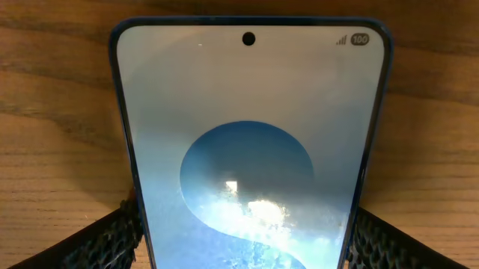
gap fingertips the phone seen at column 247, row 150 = 36 mm.
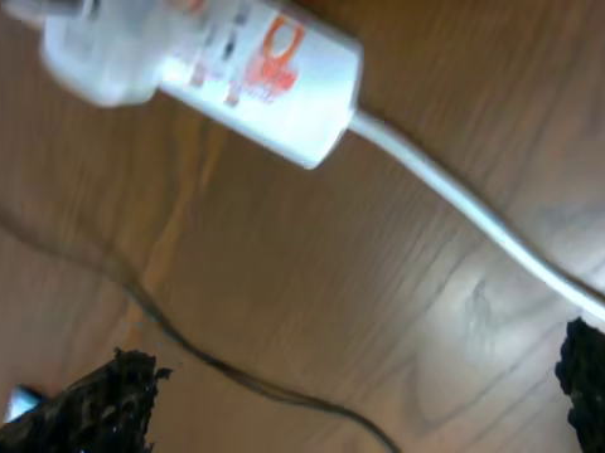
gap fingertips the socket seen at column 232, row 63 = 173 mm.
